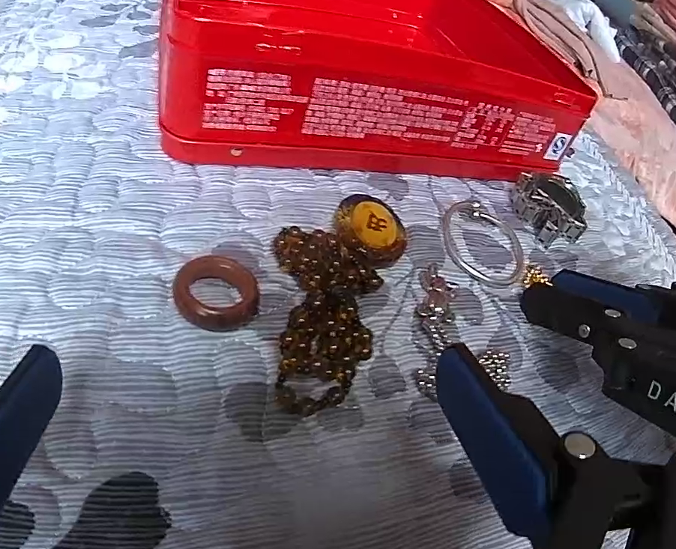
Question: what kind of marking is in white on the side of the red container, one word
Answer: text

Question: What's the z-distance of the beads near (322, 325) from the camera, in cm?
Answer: 15.2

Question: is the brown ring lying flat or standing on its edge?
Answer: lying flat

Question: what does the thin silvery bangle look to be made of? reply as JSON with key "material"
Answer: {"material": "metal"}

